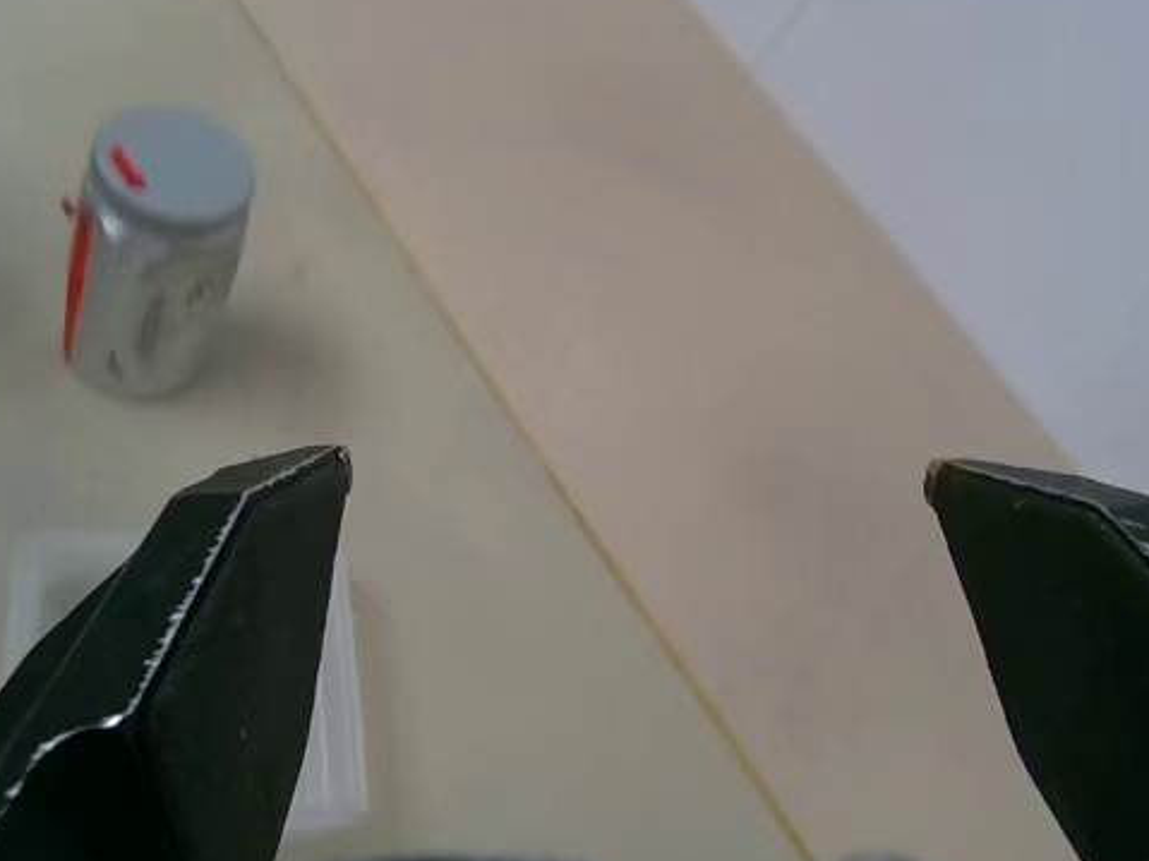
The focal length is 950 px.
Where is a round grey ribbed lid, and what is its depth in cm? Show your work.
Location: (176, 171)
Edge pixels: (91, 154), (252, 181)
Span in pixels = √((252 - 91)² + (181 - 154)²) = 163 px
Physical span ≈ 4.9 cm
Distance from the camera = focal length · physical span / span in pixels = 950 · 4.9 / 163 = 28.6 cm
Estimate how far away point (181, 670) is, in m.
0.062
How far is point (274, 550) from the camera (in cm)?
7.9
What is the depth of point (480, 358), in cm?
48.0
